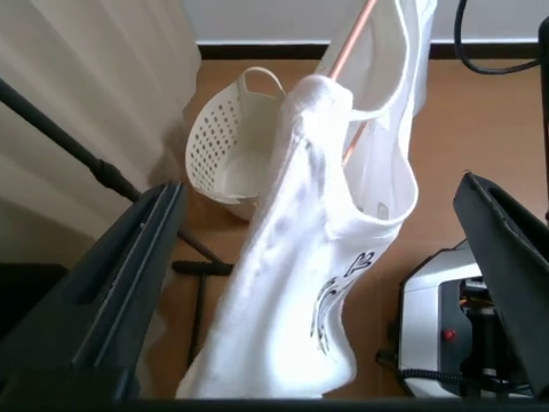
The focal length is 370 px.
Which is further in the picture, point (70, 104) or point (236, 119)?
point (236, 119)

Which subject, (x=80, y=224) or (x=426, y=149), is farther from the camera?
(x=426, y=149)

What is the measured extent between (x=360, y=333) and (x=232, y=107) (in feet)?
2.920

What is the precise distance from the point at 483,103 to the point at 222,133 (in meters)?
1.019

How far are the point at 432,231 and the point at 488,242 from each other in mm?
1247

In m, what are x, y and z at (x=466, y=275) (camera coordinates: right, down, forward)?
(0.526, 0.190, 0.987)

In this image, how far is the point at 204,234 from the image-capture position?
1.442 m

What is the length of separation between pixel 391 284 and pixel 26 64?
1143 millimetres

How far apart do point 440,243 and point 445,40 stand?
0.833 m

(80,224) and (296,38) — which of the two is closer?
(80,224)

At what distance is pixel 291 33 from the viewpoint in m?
1.640

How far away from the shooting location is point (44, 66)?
2.390 feet

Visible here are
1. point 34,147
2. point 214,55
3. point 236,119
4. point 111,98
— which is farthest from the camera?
point 214,55

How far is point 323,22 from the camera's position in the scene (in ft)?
5.174

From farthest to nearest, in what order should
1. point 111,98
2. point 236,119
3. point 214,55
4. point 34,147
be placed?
point 214,55 → point 236,119 → point 111,98 → point 34,147

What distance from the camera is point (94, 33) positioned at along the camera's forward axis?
2.761 ft

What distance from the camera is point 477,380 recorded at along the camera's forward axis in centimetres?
89.8

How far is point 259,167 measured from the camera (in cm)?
145.3

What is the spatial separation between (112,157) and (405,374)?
0.955m

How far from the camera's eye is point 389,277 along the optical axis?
125.6 centimetres

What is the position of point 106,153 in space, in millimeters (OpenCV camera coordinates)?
(-426, -133, 964)

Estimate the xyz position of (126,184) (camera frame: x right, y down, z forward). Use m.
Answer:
(-0.253, -0.036, 0.648)

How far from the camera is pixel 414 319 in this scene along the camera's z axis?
98.3cm
